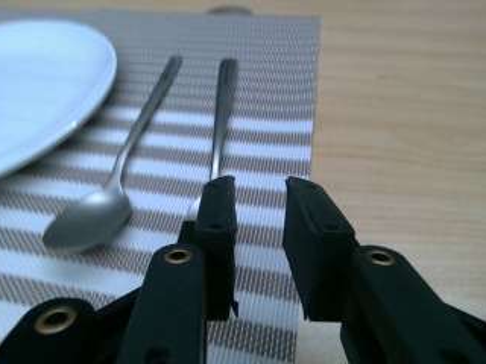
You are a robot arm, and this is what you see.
The fork at <223, 107> is at a depth of 22 centimetres.
In this photo, of the point at <8, 134> and the spoon at <90, 217>, the more distant one is the point at <8, 134>.
Of the pair the point at <172, 178> and the point at <372, 52>, the one farther out is the point at <372, 52>.
Between the spoon at <90, 217> and the point at <478, 259>, the distance is 18 centimetres.
The segment joining the point at <172, 178> and the fork at <223, 107> has a length of 6 centimetres.
